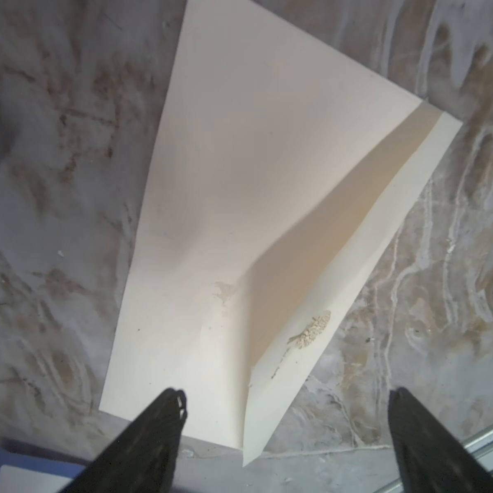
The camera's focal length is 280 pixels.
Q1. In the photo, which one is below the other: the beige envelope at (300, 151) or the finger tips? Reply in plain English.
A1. In the photo, the finger tips are below the beige envelope at (300, 151).

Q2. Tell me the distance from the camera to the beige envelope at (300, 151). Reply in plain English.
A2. The depth of the beige envelope at (300, 151) is 0.115 meters.

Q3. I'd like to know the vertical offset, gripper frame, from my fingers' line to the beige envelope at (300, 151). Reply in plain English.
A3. In the gripper's frame, the beige envelope at (300, 151) sits relative to its pointing line, up or down, at 0.069 meters up.

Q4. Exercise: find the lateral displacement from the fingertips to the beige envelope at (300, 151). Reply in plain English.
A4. For the fingers to line up with the beige envelope at (300, 151), the hand should shift 0.004 meters right.

